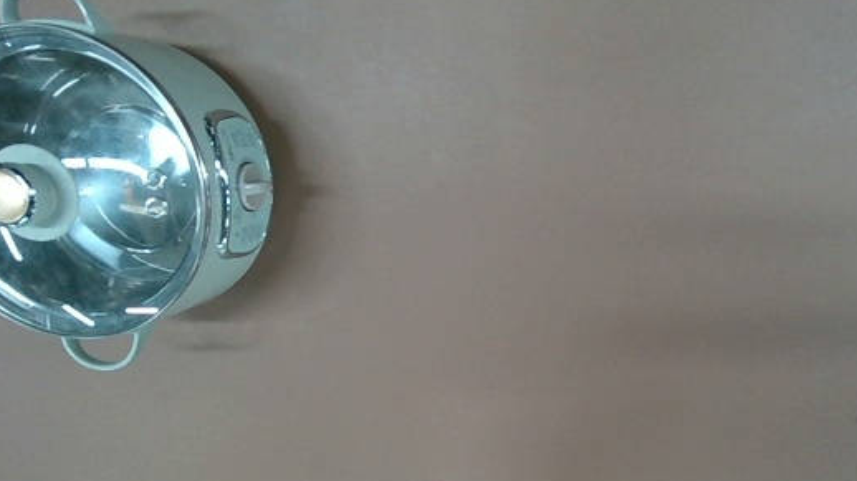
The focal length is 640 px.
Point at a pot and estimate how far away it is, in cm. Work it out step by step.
Location: (126, 174)
Edge pixels: (12, 320), (174, 49)
Apparent span = sqrt((174 - 12)^2 + (320 - 49)^2) = 316 px
Physical span: about 26.4 cm
Distance from the camera = focal length * physical span / apparent span = 640 * 26.4 / 316 = 53.5 cm
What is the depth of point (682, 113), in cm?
58.3
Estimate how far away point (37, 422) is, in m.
0.703
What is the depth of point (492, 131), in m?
0.596
